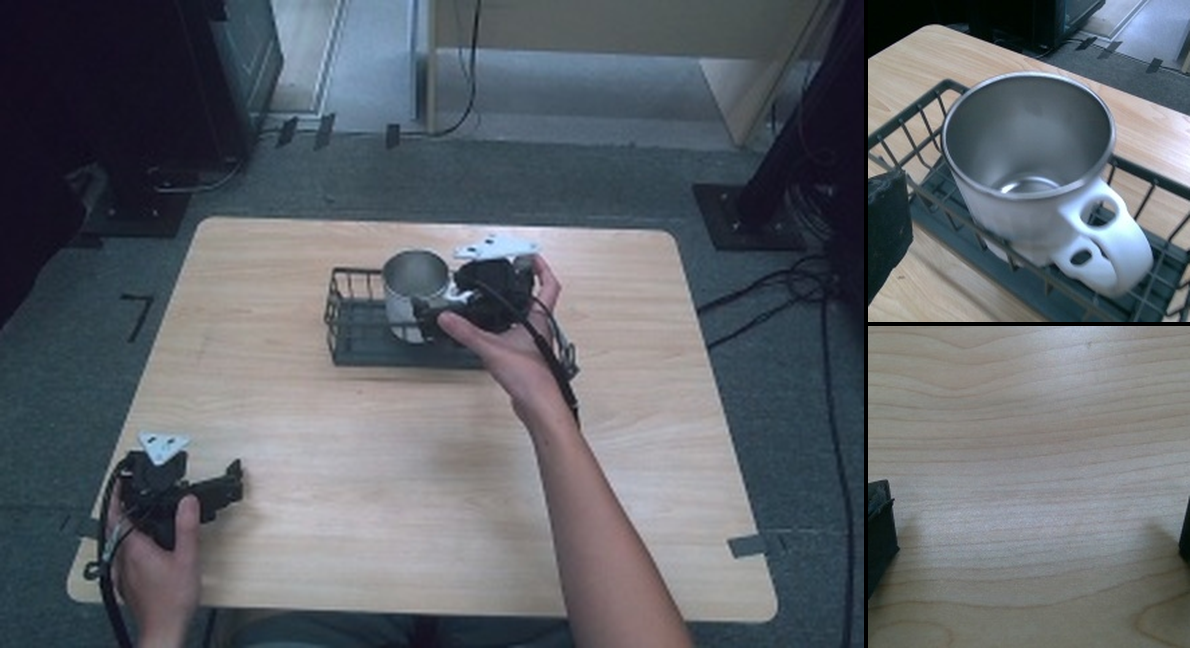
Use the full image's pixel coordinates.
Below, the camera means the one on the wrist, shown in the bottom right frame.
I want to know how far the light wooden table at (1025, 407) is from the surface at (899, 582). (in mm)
81 mm
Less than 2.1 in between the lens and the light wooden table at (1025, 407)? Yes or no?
no
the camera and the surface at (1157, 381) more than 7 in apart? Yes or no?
no
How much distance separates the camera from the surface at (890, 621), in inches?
3.4 in
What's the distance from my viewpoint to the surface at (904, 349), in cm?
13.0 cm
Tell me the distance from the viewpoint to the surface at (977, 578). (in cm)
9.3 cm
